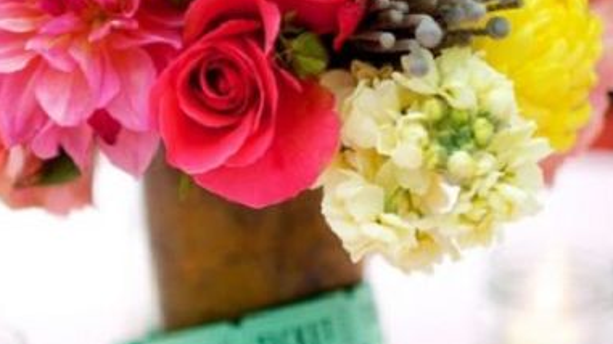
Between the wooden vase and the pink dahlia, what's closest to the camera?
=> In this photo, of the wooden vase and the pink dahlia, the one closer to the camera is the pink dahlia.
